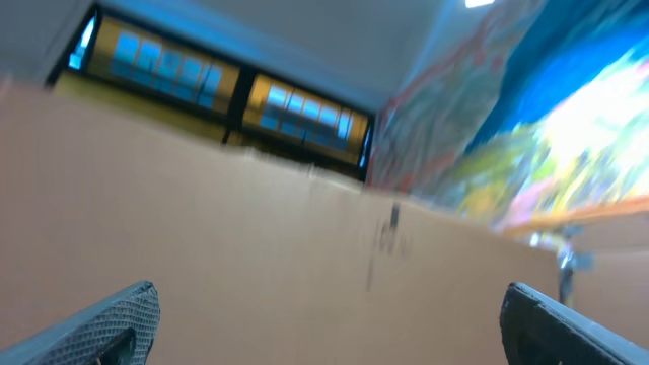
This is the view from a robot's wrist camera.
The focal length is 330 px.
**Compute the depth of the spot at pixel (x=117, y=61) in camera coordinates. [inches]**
93.1 inches.

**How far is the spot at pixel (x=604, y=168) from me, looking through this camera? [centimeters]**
102.4 centimeters.

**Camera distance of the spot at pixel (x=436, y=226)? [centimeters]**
88.3 centimeters.

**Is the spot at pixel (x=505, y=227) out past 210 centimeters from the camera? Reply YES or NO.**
NO.

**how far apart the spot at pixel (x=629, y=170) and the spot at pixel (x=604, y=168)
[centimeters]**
6.8 centimeters.

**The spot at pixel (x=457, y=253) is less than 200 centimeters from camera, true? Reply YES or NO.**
YES.

